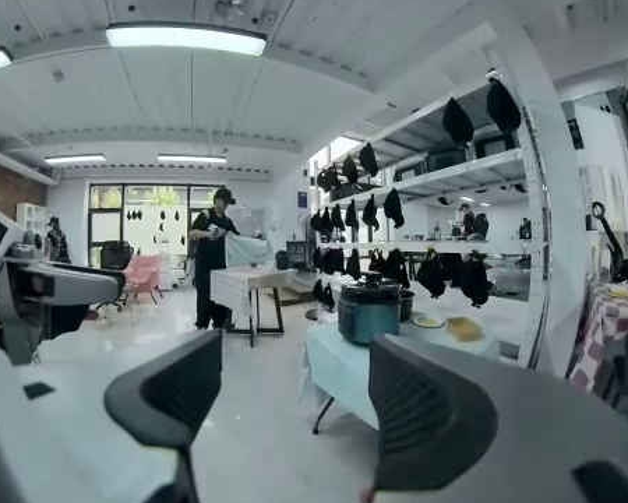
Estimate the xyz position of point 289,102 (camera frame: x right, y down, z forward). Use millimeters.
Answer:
(-297, -1992, 2419)

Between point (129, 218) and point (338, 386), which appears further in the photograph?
point (129, 218)

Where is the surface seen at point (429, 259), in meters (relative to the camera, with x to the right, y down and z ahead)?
(0.688, 0.053, 1.195)

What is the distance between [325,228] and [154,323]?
259.2 centimetres

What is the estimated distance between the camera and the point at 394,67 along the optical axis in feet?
5.637

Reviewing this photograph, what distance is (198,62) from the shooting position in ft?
4.804

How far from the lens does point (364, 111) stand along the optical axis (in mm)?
2296

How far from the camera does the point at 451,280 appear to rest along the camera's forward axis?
106.06 inches

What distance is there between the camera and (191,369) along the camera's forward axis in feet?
0.214

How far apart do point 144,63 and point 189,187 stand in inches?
142.26

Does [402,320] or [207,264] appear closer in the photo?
[402,320]

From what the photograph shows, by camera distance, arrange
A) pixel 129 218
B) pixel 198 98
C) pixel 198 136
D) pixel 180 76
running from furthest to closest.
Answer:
pixel 129 218
pixel 198 136
pixel 198 98
pixel 180 76

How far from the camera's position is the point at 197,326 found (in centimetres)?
233.0

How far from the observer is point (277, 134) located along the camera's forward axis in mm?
3339

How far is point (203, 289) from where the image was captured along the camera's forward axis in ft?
7.437

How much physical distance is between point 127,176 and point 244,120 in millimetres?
3571

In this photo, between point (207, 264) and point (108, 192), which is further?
point (108, 192)

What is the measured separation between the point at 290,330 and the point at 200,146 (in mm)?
3554

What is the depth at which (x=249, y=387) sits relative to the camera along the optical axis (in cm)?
139.5

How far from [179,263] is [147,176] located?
2293 millimetres

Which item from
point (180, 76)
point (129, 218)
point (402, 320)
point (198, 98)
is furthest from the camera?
point (129, 218)

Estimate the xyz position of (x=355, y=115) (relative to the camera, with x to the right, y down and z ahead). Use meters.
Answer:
(0.574, -1.776, 2.443)

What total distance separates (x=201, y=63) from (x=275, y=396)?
307.9 cm
